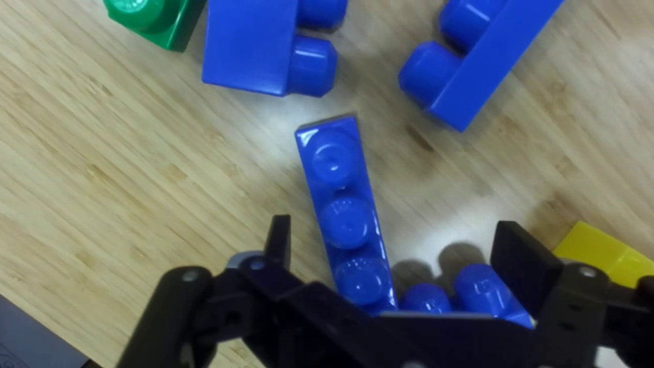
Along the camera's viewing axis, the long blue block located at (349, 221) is 17.2 cm out.
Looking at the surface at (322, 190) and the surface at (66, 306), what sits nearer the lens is the surface at (322, 190).
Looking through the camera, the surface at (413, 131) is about 19.9 cm away.
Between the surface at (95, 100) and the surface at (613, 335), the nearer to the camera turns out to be the surface at (613, 335).
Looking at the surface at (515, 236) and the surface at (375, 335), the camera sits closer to the surface at (375, 335).
